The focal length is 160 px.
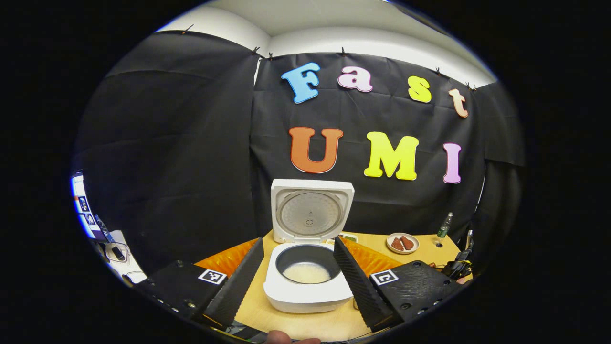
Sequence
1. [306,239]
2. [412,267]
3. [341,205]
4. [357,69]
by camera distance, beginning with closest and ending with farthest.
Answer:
[412,267], [341,205], [306,239], [357,69]

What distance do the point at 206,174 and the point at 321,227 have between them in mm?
610

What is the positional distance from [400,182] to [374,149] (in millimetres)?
266

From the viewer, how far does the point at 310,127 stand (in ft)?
2.775

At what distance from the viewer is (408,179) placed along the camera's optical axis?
28.82 inches

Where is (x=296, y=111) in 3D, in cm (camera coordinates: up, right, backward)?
(43.3, -5.6, -84.8)

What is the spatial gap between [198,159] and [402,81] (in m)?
1.269

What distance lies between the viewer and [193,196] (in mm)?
586

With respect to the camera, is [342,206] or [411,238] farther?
[411,238]

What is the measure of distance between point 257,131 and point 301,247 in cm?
75.4

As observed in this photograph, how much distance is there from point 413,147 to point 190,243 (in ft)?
4.481

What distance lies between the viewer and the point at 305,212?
0.423 m

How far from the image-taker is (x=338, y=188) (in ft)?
1.257

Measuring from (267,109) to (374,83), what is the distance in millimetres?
699

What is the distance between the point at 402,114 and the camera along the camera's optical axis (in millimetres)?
692

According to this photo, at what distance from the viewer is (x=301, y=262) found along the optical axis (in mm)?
454

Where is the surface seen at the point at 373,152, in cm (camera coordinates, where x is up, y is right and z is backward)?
(14.0, 38.4, -78.4)

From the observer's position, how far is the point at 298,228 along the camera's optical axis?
44.8cm

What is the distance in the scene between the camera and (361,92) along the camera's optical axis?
740 mm

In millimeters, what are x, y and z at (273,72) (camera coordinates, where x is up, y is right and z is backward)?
(806, -224, -815)

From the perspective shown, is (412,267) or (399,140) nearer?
(412,267)

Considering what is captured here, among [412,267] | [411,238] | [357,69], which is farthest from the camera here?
[357,69]
